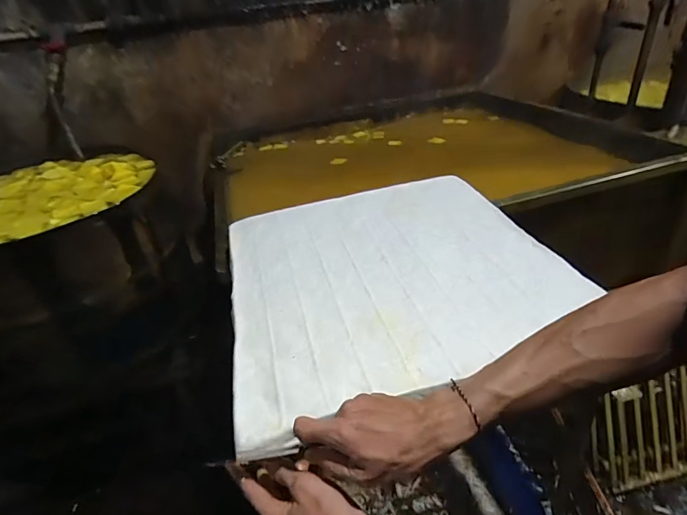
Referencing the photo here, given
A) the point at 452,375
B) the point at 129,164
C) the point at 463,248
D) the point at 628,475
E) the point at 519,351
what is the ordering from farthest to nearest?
the point at 628,475 > the point at 129,164 > the point at 463,248 > the point at 452,375 > the point at 519,351

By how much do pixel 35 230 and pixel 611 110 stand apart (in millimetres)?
1676

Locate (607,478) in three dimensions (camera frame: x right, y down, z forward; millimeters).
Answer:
(819, 686, 1221)

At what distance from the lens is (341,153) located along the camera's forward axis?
1.530m

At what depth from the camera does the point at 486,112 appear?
1.739 m

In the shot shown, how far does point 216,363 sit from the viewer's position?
1094 mm

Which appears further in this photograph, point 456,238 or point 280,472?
point 456,238

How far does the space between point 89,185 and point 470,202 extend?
0.888 meters

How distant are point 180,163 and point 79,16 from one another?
1.833 ft

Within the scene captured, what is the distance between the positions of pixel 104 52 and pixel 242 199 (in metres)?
0.685

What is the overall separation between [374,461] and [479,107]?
1.777m

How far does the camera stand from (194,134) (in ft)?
5.163

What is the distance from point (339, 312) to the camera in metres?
0.553

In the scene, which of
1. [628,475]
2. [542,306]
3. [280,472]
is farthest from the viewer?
[628,475]

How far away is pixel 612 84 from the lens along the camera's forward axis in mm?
1982

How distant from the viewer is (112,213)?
85.8 centimetres

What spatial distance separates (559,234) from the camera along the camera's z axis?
1.359 metres

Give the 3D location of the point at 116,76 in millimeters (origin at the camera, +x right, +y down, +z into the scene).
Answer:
(-842, -671, 1462)

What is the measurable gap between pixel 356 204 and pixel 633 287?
551 millimetres

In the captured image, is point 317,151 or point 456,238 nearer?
point 456,238

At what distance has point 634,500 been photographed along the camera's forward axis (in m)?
1.178

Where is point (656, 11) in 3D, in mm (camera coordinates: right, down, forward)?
(913, -717, 1149)

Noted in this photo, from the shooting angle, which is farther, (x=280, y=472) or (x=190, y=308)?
(x=190, y=308)
